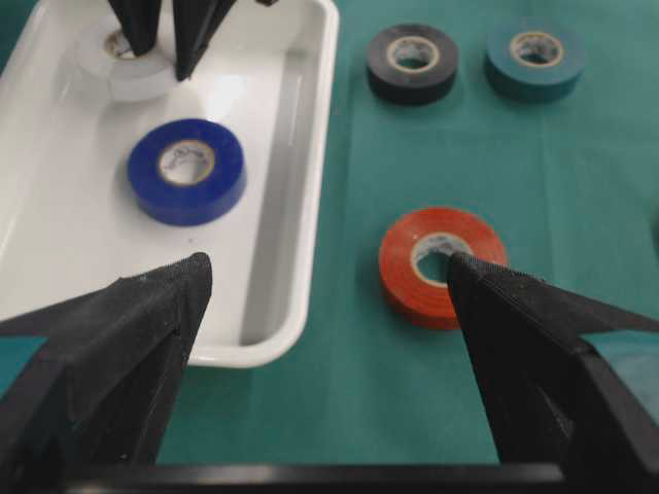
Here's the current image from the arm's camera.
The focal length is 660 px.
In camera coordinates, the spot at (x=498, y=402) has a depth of 0.132 m.
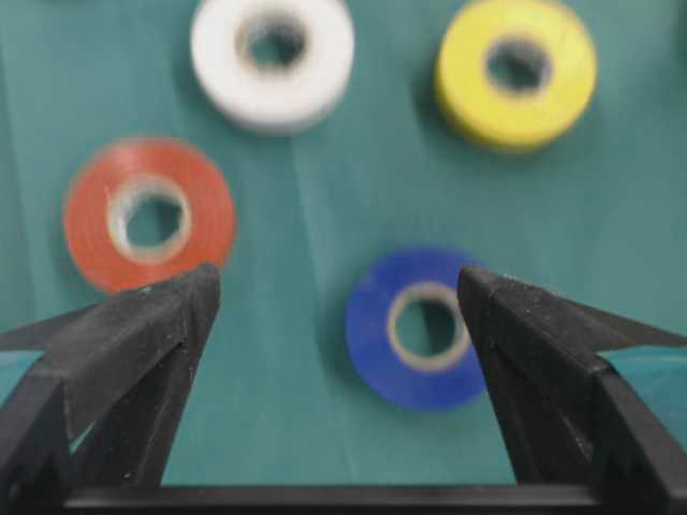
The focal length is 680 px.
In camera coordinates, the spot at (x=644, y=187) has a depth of 0.336 m.
